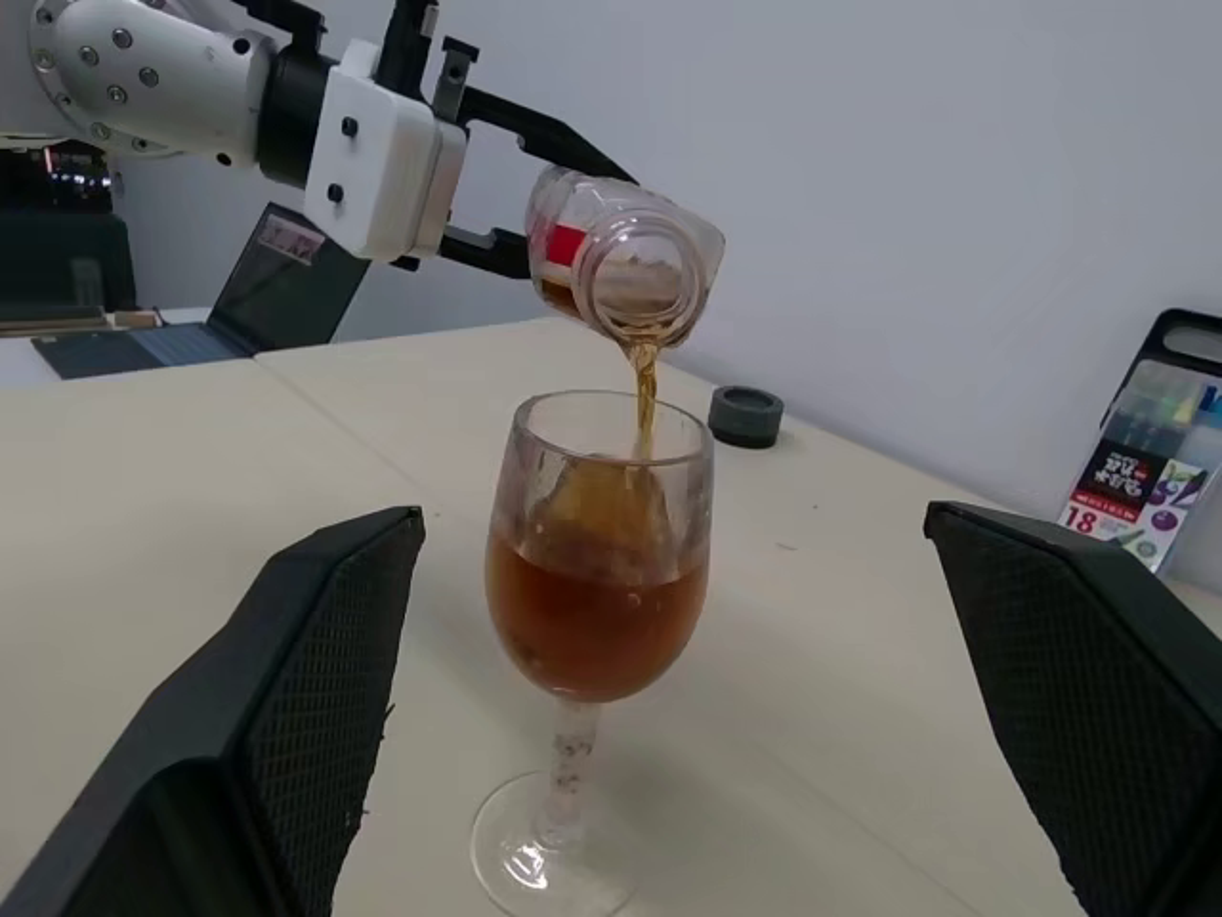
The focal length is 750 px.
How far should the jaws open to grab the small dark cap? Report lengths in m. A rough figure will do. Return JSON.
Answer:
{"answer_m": 0.06}
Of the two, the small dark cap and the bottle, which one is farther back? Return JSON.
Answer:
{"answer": "small dark cap"}
